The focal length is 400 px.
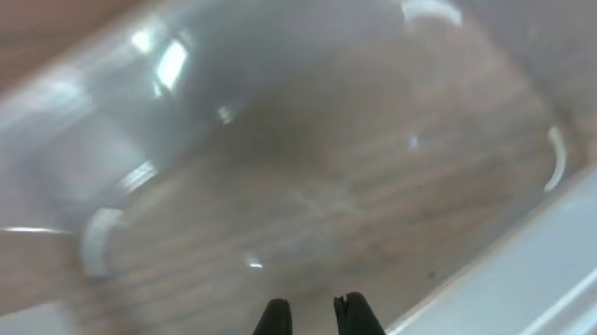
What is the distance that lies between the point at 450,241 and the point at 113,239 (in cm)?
19.6

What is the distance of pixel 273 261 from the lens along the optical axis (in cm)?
23.3

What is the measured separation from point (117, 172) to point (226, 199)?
2.61 inches

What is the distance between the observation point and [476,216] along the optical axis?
0.232 metres

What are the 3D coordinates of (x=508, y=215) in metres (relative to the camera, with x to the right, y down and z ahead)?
(0.126, 0.029, 0.231)

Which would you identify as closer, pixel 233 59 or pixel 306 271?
pixel 306 271

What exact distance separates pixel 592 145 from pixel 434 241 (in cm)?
12.0

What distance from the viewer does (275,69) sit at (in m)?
0.252

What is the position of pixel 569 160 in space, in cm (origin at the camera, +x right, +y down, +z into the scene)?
(16.8, -0.5, 23.5)

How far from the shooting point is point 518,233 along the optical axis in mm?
230

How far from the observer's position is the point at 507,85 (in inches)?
9.63

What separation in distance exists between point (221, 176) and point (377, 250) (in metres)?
0.101

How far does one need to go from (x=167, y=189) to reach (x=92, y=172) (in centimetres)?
4.6

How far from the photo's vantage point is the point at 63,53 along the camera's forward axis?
0.849 ft

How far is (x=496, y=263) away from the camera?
0.227 meters

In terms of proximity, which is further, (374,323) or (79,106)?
(79,106)

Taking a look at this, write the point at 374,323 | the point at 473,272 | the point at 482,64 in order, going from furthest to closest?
the point at 482,64
the point at 473,272
the point at 374,323

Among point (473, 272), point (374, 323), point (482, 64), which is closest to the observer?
point (374, 323)

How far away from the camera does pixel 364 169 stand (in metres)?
0.239

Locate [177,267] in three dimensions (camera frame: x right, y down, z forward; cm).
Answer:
(-6.8, 5.7, 23.5)

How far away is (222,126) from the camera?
9.73 inches

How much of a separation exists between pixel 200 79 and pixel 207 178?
6.2 centimetres

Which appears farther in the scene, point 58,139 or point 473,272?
point 58,139
